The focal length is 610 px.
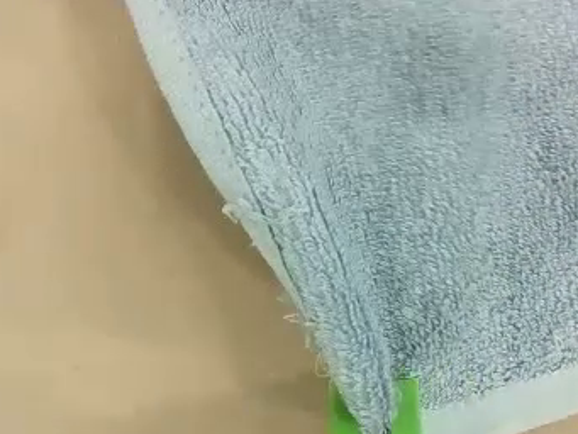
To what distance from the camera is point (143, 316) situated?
16.2 centimetres

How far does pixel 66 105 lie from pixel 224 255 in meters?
0.055

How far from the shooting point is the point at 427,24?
13.0 centimetres

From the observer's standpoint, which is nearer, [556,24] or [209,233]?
[556,24]

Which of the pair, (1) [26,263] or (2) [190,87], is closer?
(2) [190,87]

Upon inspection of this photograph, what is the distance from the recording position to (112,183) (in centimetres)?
15.0

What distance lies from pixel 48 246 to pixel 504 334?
0.390 feet

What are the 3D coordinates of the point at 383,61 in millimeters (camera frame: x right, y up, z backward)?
(20, 34, -132)

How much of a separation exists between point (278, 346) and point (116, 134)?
70mm

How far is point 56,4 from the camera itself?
137 millimetres

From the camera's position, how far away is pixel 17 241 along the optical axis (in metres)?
0.155

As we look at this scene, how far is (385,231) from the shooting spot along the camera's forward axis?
0.137m

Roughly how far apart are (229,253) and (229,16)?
5.9 centimetres

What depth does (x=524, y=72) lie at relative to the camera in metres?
0.132

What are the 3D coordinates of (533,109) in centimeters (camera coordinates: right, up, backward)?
(5.6, 2.6, -13.4)

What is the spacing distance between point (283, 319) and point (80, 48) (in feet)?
0.284

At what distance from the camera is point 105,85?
143 millimetres

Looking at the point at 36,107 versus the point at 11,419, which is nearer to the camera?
the point at 36,107

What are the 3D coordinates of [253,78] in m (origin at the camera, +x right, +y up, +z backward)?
(-0.008, 0.030, -0.130)

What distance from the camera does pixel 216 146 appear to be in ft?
0.429
